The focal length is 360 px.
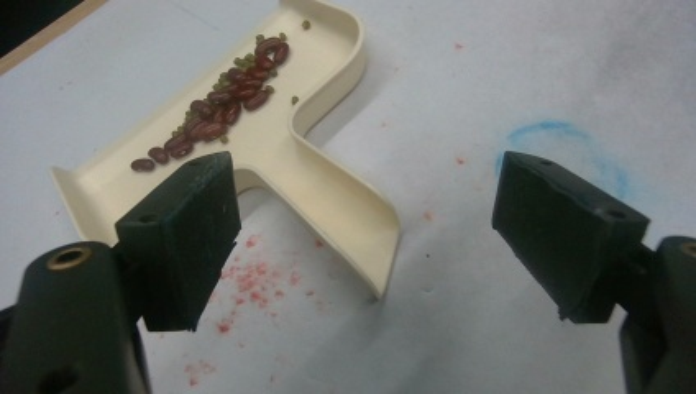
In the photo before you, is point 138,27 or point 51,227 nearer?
point 51,227

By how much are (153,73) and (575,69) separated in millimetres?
255

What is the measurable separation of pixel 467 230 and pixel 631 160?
6.8 cm

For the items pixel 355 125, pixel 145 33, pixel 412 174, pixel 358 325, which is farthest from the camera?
pixel 145 33

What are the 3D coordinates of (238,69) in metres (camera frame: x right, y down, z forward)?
(-0.066, -0.077, 0.215)

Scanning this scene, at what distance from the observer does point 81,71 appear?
0.892 ft

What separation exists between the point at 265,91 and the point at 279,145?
4.1 centimetres

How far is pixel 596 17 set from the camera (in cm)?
17.2

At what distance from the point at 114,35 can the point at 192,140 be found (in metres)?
0.173

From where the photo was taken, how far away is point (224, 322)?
143 millimetres

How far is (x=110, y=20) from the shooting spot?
0.303 meters

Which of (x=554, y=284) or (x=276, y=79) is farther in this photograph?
(x=276, y=79)

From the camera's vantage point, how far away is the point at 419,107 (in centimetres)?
17.2

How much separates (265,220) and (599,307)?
12.7 centimetres

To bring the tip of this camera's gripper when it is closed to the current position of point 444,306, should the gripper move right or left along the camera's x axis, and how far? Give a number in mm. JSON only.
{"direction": "right", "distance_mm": 29}

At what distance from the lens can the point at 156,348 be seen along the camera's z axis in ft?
0.475

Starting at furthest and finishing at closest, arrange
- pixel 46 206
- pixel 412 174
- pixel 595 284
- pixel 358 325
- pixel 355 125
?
pixel 46 206
pixel 355 125
pixel 412 174
pixel 358 325
pixel 595 284

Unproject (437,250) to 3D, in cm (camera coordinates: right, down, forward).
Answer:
(3.4, 2.0, 13.6)

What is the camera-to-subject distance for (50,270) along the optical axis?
0.065m

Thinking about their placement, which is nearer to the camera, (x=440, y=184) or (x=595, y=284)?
(x=595, y=284)

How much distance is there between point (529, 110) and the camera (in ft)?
0.511

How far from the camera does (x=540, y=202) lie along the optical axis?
0.086 metres

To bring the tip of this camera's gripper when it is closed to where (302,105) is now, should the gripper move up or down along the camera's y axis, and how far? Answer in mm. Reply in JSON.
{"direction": "up", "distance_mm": 38}

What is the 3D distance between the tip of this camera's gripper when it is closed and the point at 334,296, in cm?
5.3

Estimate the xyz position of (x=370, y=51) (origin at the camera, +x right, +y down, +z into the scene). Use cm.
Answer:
(1.2, -8.2, 20.1)

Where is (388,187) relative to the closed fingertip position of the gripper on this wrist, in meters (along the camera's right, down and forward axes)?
(0.013, 0.001, 0.047)

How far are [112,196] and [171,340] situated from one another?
0.097 meters
